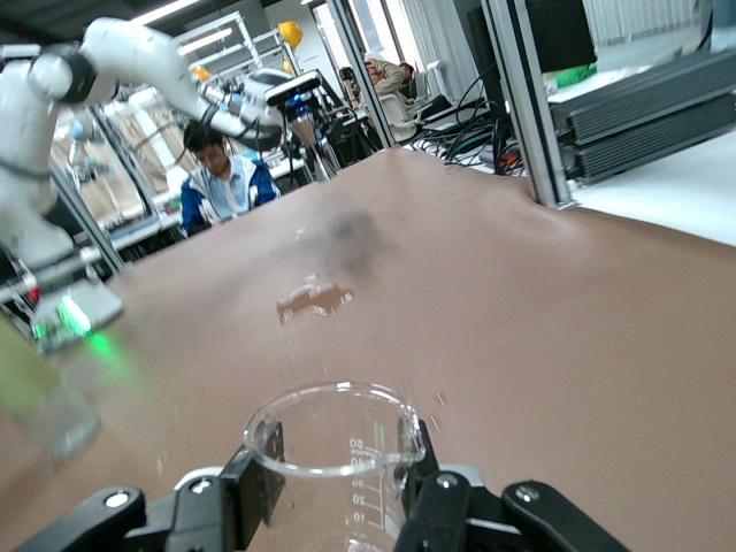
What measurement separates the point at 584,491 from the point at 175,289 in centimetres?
106.4

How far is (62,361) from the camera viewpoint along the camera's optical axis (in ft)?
3.130

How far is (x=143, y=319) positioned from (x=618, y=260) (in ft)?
3.109

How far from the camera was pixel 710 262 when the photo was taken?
427 millimetres

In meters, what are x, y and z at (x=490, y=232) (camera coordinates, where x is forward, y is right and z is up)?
(0.683, 0.183, 0.069)

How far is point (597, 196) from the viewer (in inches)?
26.68

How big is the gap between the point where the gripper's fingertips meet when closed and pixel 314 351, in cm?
41.9

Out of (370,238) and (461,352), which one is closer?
(461,352)

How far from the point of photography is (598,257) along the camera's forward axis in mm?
509

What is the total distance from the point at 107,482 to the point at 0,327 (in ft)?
0.766

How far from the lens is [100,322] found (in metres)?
1.070

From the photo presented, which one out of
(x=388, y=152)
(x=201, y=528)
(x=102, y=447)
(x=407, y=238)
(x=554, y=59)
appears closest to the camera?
(x=201, y=528)

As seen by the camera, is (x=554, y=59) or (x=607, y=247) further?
(x=554, y=59)

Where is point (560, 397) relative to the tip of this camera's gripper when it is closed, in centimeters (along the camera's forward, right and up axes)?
(19.2, 16.3, -3.6)

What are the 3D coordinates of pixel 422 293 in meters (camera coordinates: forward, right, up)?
(0.600, 0.070, -0.021)

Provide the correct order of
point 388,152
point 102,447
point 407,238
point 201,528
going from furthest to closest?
point 388,152 → point 407,238 → point 102,447 → point 201,528

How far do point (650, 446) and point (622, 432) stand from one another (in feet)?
0.061

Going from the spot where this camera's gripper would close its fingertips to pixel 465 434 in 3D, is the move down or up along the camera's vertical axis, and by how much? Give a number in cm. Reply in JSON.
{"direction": "down", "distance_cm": 6.7}

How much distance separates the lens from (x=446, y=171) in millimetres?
1110

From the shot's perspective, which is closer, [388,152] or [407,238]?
[407,238]

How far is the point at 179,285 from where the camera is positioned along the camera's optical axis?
1150 mm

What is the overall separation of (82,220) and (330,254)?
123.0 cm

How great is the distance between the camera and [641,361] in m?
0.354

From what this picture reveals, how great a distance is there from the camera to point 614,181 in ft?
2.313

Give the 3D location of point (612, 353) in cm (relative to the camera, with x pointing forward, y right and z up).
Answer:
(37.3, 20.4, -6.4)

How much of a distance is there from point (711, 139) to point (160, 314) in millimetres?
1087

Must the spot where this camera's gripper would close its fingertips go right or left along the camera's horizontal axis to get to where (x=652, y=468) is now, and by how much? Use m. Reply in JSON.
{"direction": "right", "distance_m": 0.188}
